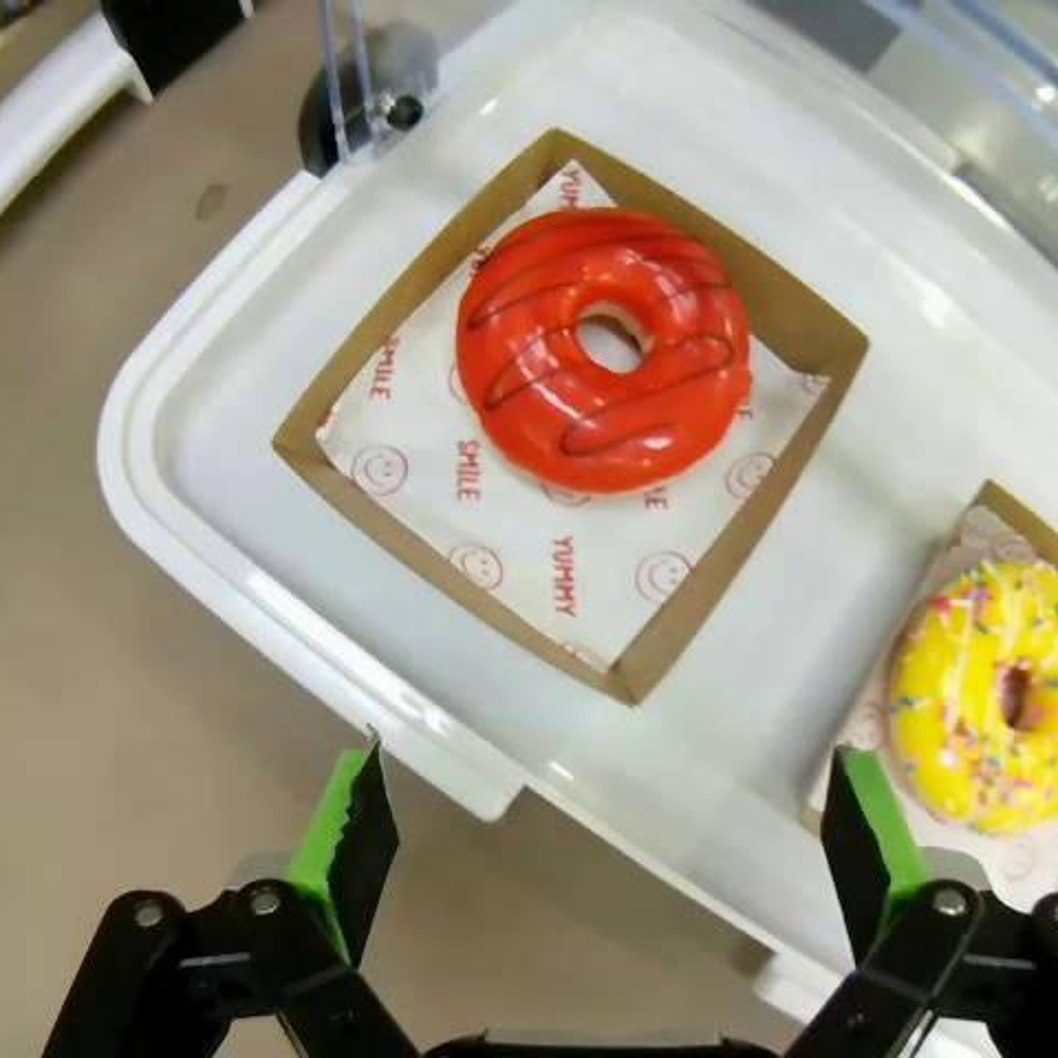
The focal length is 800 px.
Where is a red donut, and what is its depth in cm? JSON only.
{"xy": [587, 428], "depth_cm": 22.5}
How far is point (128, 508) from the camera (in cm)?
21.3
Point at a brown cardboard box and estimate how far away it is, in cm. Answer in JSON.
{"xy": [814, 340], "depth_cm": 25.3}
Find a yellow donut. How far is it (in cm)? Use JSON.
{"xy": [1003, 662], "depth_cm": 23.0}
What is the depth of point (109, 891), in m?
0.218
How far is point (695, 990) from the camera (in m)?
0.239
